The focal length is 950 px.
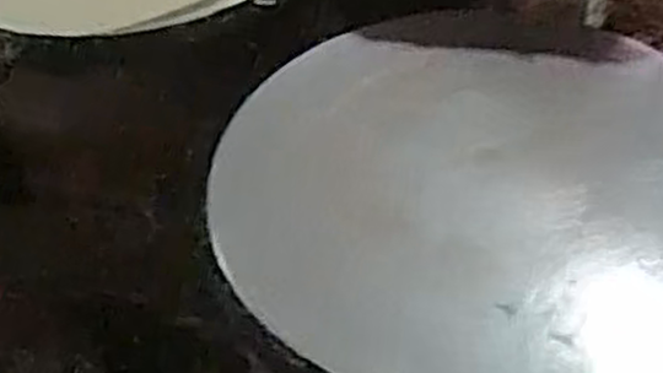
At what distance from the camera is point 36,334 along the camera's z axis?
1156 mm

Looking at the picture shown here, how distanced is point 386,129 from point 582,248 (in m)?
0.184

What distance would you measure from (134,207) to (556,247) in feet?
1.832

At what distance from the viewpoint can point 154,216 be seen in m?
1.036

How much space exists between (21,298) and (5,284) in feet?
0.087

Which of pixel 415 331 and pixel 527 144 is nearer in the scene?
pixel 415 331

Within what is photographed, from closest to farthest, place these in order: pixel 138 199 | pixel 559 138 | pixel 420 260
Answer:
pixel 420 260 → pixel 559 138 → pixel 138 199

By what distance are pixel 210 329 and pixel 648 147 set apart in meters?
0.607

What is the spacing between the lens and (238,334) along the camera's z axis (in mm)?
1114

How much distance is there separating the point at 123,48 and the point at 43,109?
0.153m

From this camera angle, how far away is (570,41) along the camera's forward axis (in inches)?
29.75

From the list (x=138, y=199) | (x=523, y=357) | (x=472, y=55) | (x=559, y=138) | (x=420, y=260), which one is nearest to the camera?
(x=523, y=357)

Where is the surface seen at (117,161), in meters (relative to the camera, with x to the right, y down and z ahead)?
(-0.224, -0.027, 1.005)

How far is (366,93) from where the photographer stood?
2.445 ft

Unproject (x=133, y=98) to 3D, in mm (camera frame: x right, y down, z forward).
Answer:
(-192, -85, 925)

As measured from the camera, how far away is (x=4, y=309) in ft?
3.736

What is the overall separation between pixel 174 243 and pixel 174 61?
0.868 ft

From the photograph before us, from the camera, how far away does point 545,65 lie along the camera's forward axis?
74.4cm

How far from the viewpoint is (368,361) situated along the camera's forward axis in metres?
0.563

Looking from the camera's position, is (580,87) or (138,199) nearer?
(580,87)

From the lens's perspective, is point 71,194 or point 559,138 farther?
point 71,194

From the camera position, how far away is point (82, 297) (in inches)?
44.38

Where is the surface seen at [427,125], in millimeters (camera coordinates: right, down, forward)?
(73, -46, 714)
